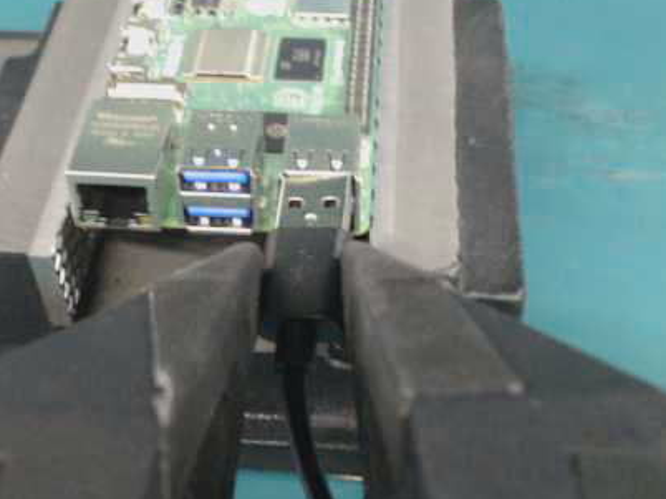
**Give me the depth of the USB @ (317, 203). Give it in millimeters.**
183 mm

**Could you work out the distance between point (444, 252) and the USB @ (317, 203) (millimeters)?**
28 mm

**What's the distance to point (464, 289) from the camera position (millimeters)?**
199 mm

**Which is at a greater distance from the camera, point (524, 469) or the PCB @ (242, 93)?**
The PCB @ (242, 93)

**How far away from the viewer does point (444, 252) sit (millimeters)?**
196 mm

**Estimate the distance from the camera to point (494, 256). Give it in millimeters.**
205 mm

**What's the distance from my viewpoint to point (595, 179) (millimeters)?**
291 mm

